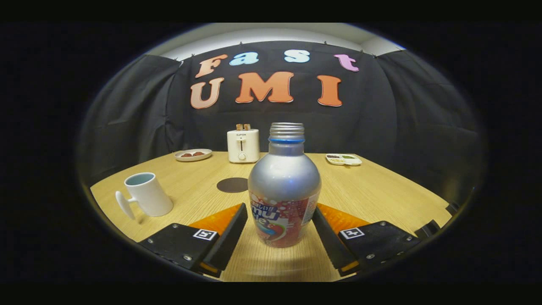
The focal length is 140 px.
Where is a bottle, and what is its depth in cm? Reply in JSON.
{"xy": [284, 186], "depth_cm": 10.0}
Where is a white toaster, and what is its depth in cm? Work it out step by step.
Pixel: (243, 145)
Endpoints: (226, 144), (259, 143)
Size in pixels = √((259 - 226)² + (144 - 143)²) = 33 px
True size ≈ 14.4 cm
Distance from the camera = focal length × true size / size in pixels = 140 × 14.4 / 33 = 61.1 cm
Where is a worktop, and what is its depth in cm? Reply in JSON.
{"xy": [381, 190], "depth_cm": 28.2}
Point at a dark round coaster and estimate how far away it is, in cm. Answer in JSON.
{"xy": [232, 185], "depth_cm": 36.3}
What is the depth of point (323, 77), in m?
0.68
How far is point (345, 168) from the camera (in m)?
0.50
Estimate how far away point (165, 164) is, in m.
0.50
